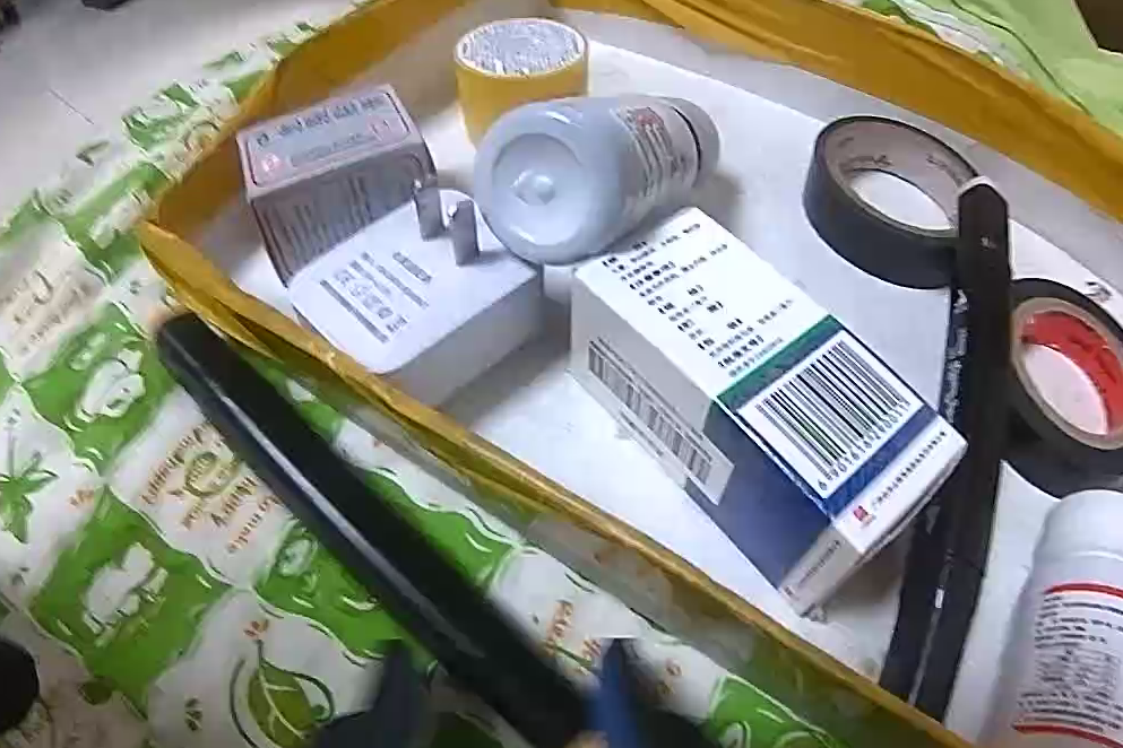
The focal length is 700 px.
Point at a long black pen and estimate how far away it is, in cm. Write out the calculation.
Position in the image: (376, 527)
Opposite edges: (342, 565), (397, 510)
Apparent size = √((397 − 342)² + (565 − 510)²) = 78 px
True size ≈ 1.5 cm
Depth = focal length × true size / apparent size = 700 × 1.5 / 78 = 13.5 cm
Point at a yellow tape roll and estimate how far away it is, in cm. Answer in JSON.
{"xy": [523, 63], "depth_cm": 17.3}
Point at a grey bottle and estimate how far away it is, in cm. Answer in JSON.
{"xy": [590, 171], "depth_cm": 12.1}
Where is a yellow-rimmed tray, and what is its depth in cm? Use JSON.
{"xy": [737, 611], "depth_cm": 9.3}
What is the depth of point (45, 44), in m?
1.723
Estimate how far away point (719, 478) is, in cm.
12.8
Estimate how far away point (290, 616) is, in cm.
13.7
